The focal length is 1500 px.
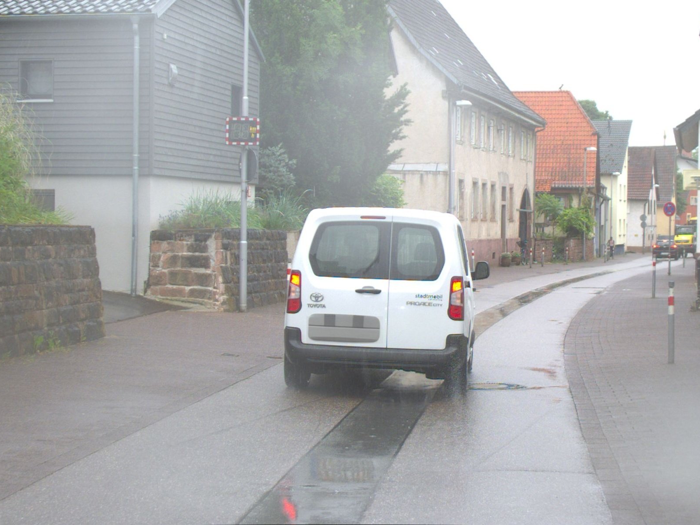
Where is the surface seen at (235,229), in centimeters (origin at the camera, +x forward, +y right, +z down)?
(2620, -201, -58)

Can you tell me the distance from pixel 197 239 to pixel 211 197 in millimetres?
1562

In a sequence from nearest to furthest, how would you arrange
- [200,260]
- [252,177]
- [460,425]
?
[460,425] → [200,260] → [252,177]

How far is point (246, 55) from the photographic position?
31028 millimetres

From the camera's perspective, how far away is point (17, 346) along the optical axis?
15936 mm

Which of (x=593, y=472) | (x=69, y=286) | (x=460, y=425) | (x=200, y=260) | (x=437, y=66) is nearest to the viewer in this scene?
(x=593, y=472)

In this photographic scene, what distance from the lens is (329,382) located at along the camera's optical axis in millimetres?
13822

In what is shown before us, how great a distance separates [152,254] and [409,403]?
10.6 m

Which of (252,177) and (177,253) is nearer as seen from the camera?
(177,253)

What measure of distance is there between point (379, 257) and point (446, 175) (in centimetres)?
4222

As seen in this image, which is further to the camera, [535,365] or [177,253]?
[177,253]

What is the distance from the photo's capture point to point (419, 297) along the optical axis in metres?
13.7

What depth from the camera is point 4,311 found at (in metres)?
15.6

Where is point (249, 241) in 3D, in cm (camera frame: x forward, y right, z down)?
(2680, -180, -38)

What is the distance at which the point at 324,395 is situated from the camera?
14.1 meters

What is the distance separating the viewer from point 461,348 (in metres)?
13.8

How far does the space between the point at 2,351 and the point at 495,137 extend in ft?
160

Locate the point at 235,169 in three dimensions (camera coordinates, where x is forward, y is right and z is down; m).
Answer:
(30.50, -2.34, -1.87)

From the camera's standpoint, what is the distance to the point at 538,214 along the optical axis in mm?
75679

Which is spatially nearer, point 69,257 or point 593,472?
point 593,472

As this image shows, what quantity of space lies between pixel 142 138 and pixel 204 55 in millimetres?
2727

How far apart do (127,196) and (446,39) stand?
3645 cm

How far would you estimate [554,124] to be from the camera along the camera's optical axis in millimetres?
75848
